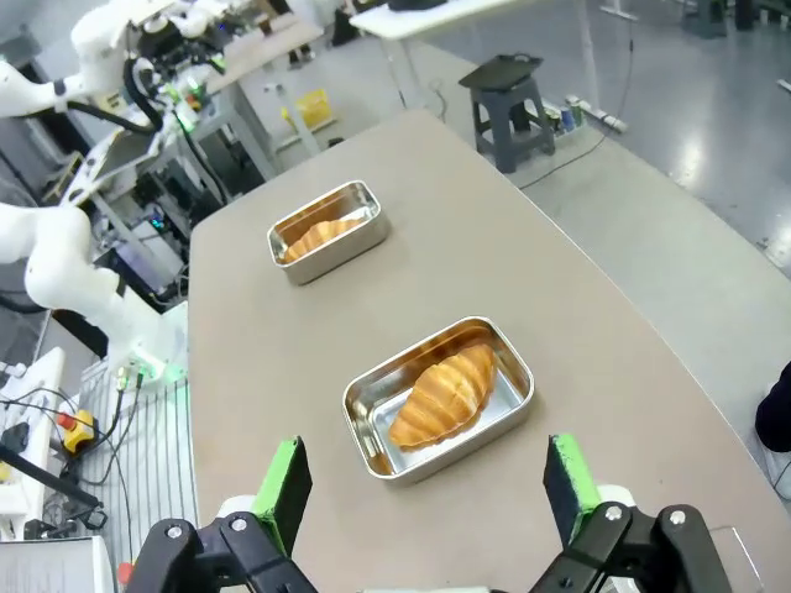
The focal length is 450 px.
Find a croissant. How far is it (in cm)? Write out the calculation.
Position in the image: (443, 395)
Edge pixels: (389, 430), (497, 370)
Size in pixels = √((497 − 389)² + (430 − 370)²) = 124 px
True size ≈ 13.6 cm
Distance from the camera = focal length × true size / size in pixels = 450 × 13.6 / 124 = 49.4 cm
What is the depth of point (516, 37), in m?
3.27
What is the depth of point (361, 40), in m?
4.75
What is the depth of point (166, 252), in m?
2.33
